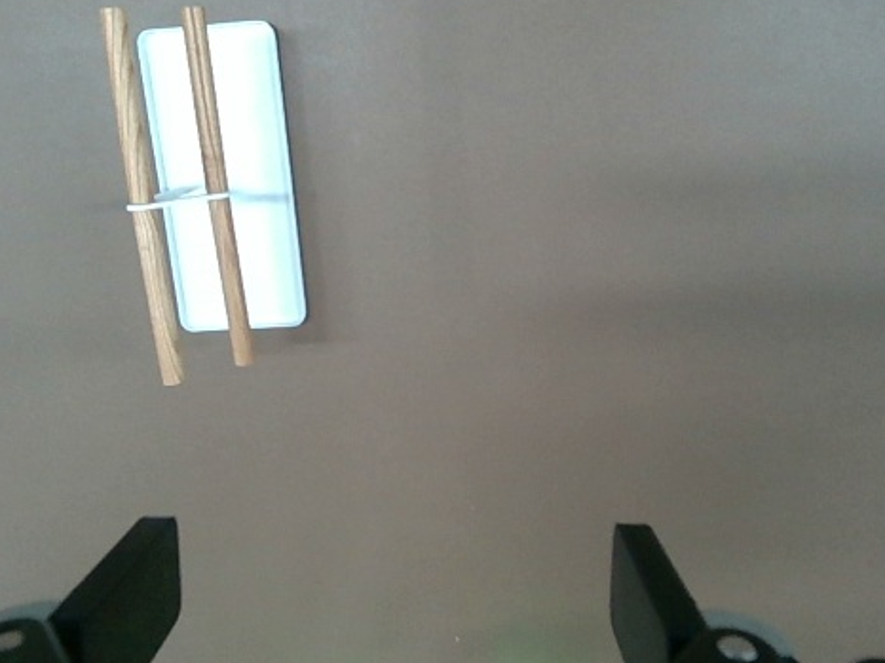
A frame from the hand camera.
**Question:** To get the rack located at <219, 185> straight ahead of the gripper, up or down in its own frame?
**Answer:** up

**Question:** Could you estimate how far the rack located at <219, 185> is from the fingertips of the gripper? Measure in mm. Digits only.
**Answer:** 371

